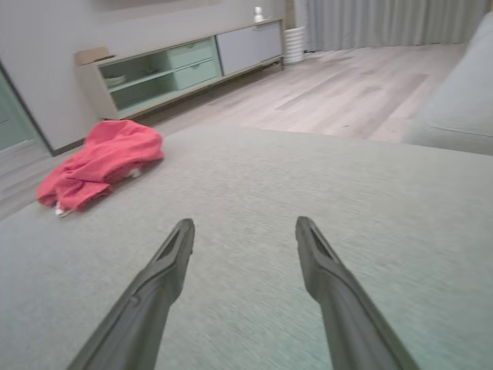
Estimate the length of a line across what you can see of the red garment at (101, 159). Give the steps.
Actual size ≈ 19.9 cm
Edge pixels: (40, 202), (149, 127)
Size in pixels = sqrt((149 - 40)^2 + (202 - 127)^2) = 132 px
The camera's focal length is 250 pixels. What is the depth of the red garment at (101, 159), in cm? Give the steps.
Distance = focal length * actual size / size in pixels = 250 * 19.9 / 132 = 37.7 cm
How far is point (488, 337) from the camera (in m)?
0.118
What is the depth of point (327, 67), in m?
2.525
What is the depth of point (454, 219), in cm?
18.1
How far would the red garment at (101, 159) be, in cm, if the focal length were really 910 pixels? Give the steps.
Distance = focal length * actual size / size in pixels = 910 * 19.9 / 132 = 137.2 cm
